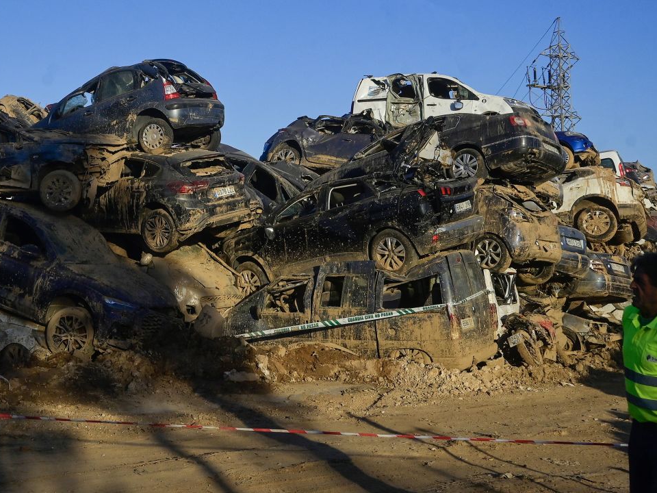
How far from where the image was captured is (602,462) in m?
6.37

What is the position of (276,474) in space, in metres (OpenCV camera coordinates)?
(-0.40, 1.77, 6.02)

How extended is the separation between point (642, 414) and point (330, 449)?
3437 mm

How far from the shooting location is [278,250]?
1238 cm

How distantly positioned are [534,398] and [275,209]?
17.5 ft

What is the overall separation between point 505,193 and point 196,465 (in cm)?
715

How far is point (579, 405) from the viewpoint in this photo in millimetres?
8620

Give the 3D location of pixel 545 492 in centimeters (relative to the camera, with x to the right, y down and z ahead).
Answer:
(155, 176, 554)

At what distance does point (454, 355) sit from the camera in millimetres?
9263

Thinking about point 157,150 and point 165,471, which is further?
point 157,150

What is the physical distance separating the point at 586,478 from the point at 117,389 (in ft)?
16.9

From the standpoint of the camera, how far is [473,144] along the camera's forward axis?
46.3ft

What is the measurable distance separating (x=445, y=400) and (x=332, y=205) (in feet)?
14.2

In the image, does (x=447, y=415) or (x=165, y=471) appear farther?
(x=447, y=415)

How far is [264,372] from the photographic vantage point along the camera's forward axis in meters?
9.54

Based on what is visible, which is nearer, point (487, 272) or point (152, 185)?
point (487, 272)

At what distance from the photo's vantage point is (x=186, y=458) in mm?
6455

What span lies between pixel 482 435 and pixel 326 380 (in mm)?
2710

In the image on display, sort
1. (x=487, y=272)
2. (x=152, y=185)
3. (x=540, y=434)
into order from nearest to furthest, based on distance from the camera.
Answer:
(x=540, y=434), (x=487, y=272), (x=152, y=185)

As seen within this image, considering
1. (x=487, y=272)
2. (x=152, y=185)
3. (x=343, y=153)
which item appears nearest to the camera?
(x=487, y=272)

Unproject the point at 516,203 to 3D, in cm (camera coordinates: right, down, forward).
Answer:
(280, -64, 1156)

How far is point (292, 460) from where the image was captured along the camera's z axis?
6419 millimetres

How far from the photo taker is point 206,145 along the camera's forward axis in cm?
1582
